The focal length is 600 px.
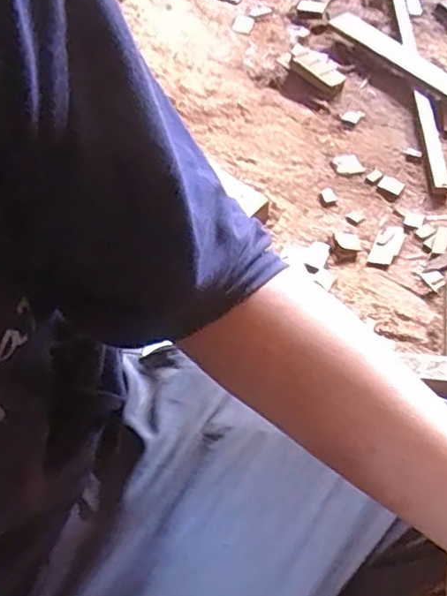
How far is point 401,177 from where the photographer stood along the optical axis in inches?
38.04

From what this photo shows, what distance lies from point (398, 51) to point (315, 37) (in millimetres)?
178

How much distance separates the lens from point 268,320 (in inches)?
13.09

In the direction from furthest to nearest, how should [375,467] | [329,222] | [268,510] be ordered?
[329,222]
[268,510]
[375,467]

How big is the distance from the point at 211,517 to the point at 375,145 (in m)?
0.77

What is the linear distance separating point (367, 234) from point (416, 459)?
25.93 inches

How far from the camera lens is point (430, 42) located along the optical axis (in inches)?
46.34

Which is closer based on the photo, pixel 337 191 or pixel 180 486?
pixel 180 486

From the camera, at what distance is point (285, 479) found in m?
0.43

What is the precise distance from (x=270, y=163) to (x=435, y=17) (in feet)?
1.80

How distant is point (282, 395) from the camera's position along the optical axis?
1.120 feet

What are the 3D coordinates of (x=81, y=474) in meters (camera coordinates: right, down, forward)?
(-0.092, 0.121, 0.422)

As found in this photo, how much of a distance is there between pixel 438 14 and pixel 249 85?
17.58 inches

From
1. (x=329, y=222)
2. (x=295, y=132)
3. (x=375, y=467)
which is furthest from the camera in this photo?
(x=295, y=132)

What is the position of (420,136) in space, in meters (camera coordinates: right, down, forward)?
(0.342, -0.275, 1.015)

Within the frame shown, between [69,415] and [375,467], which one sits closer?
[375,467]

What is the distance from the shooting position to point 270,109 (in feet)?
3.56

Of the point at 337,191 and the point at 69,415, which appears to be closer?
the point at 69,415

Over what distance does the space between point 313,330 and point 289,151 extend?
73.5cm

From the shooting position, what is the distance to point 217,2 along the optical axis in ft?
4.30

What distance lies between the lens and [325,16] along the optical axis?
1216mm

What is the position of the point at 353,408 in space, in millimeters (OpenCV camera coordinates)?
(70, 59, 308)

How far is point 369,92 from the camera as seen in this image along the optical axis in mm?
1099
